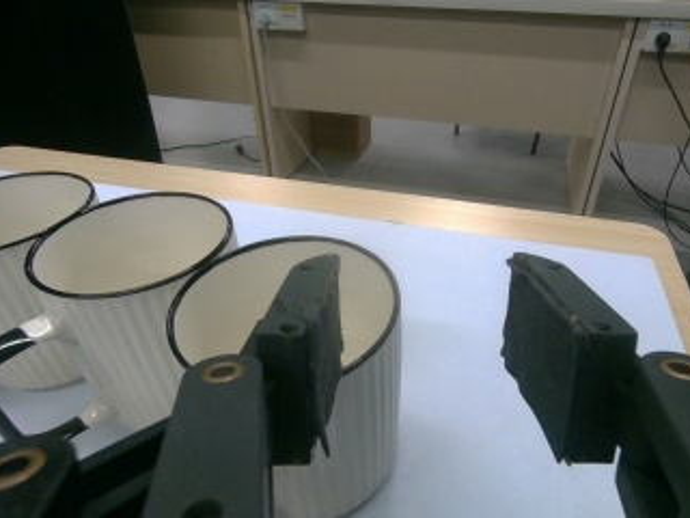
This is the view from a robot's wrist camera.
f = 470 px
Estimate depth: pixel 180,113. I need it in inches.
108.9
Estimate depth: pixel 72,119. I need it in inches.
59.9
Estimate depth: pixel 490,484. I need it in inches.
8.4
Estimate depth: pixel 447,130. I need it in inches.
95.5
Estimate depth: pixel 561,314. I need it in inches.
2.9
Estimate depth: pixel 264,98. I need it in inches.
69.2
